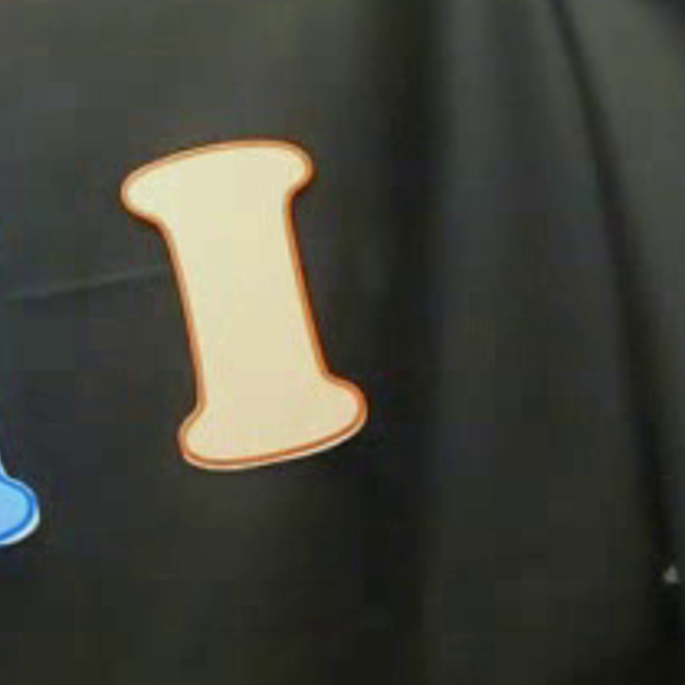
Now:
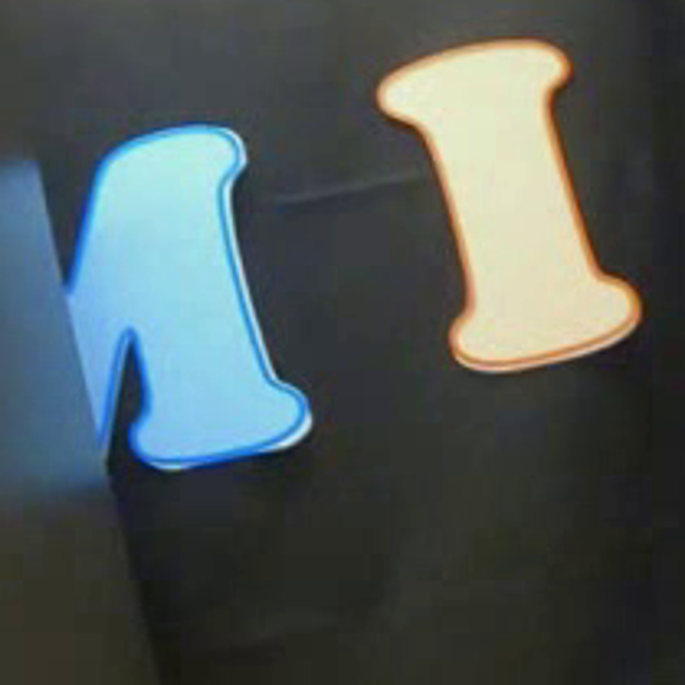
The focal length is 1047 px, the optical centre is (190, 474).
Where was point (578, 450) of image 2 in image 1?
[301, 545]
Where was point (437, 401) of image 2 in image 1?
[162, 498]
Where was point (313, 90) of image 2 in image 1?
[57, 181]
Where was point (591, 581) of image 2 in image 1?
[314, 669]
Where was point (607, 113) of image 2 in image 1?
[347, 214]
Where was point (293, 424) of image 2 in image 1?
[20, 520]
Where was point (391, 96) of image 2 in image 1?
[134, 192]
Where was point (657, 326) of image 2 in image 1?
[383, 426]
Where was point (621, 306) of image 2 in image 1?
[348, 407]
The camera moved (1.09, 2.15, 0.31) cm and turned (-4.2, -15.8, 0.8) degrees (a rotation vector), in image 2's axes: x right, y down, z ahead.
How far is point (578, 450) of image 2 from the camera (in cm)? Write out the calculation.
In image 1: (301, 545)
Lens distortion: too large to triangulate
Estimated depth ~ 78.9 cm
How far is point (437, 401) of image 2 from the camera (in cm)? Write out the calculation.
In image 1: (162, 498)
Lens distortion: too large to triangulate
Estimated depth ~ 79.7 cm
